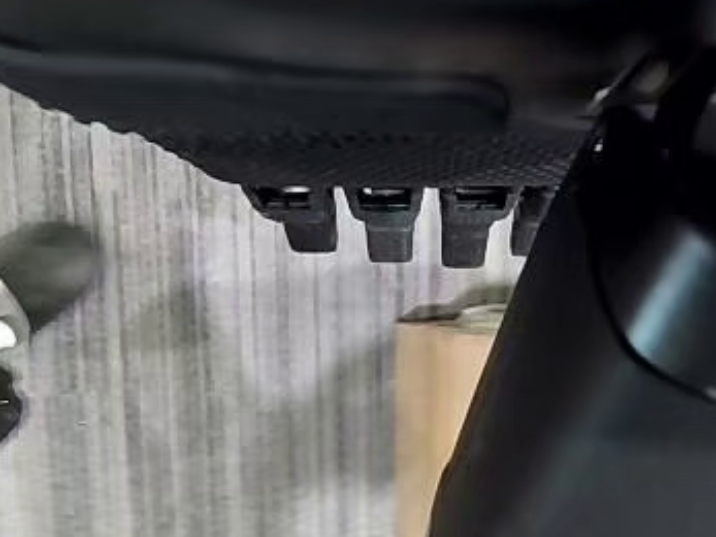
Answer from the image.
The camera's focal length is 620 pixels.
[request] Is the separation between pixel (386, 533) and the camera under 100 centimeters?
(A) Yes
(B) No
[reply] A
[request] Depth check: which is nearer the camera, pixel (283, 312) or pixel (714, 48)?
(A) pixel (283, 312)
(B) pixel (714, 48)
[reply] B
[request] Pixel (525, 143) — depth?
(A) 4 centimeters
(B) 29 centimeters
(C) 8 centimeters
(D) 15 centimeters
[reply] C
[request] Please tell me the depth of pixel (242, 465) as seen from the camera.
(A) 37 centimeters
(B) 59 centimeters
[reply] B
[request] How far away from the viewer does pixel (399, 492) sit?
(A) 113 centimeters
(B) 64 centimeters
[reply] B
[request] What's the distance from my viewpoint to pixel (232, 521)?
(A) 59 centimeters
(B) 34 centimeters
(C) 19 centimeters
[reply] A
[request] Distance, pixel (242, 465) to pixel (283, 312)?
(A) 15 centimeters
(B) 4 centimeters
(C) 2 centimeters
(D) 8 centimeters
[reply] A
